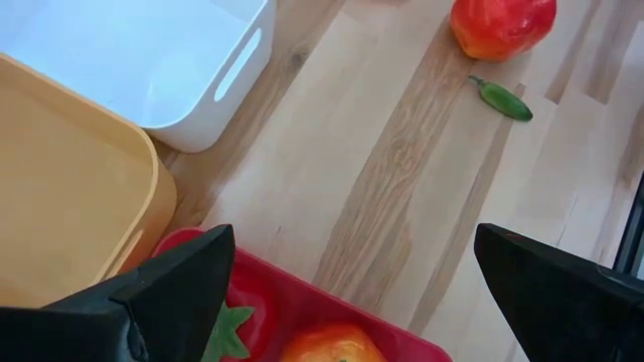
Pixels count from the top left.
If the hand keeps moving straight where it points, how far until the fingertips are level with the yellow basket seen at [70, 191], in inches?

5

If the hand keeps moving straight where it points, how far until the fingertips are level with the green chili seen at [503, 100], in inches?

8

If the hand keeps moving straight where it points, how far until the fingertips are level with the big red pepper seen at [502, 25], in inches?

7

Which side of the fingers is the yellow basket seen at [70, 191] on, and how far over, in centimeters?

left 20

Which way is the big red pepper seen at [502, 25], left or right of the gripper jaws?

right

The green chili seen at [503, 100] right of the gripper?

Yes.

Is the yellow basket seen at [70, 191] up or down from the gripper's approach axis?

down

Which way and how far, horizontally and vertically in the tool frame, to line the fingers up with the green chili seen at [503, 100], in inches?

right 6 / up 1

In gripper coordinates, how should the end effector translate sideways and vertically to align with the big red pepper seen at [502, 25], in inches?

right 5 / up 3

